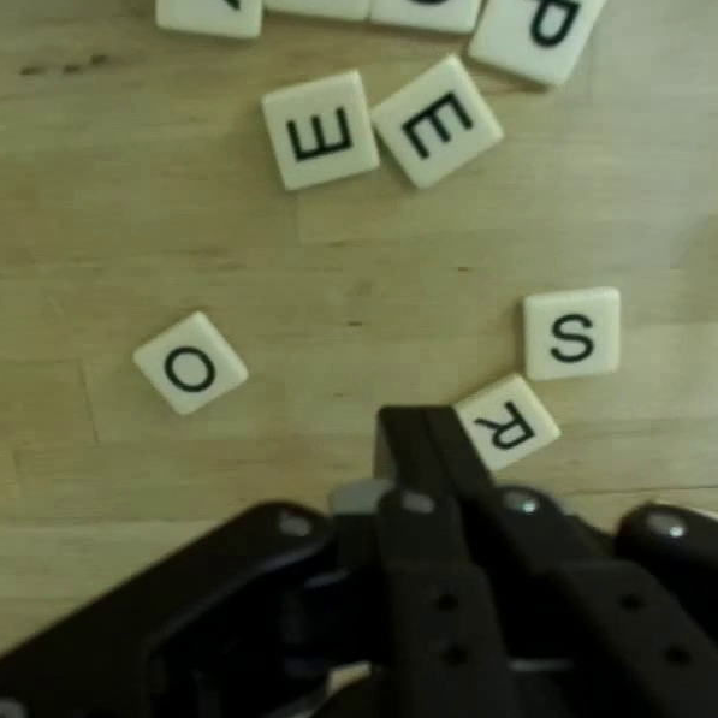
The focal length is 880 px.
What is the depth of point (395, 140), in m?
0.17
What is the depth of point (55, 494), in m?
0.21
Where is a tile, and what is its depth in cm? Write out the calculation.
Location: (435, 122)
Endpoints: (391, 152), (480, 95)
Size in pixels = √((480 - 391)² + (152 - 95)²) = 106 px
Real size ≈ 1.9 cm
Distance from the camera = focal length × real size / size in pixels = 880 × 1.9 / 106 = 15.8 cm
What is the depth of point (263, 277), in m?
0.18
